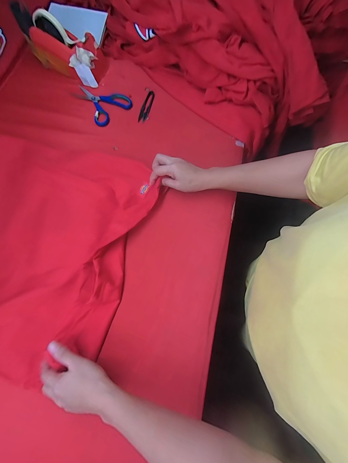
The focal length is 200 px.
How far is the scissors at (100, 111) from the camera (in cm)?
56.2
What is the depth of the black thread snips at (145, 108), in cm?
55.2
